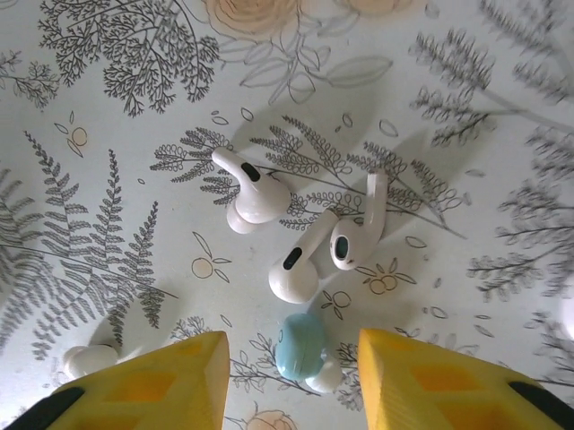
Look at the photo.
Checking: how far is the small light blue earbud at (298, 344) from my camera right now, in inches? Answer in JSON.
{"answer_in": 4.4}
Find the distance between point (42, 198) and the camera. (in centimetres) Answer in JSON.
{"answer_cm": 14.7}
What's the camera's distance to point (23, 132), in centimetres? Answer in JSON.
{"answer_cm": 14.7}
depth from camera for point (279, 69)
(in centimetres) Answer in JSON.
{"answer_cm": 11.8}
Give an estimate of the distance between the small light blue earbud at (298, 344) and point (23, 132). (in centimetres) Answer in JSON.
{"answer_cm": 14.3}
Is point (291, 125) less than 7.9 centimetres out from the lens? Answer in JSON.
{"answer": false}
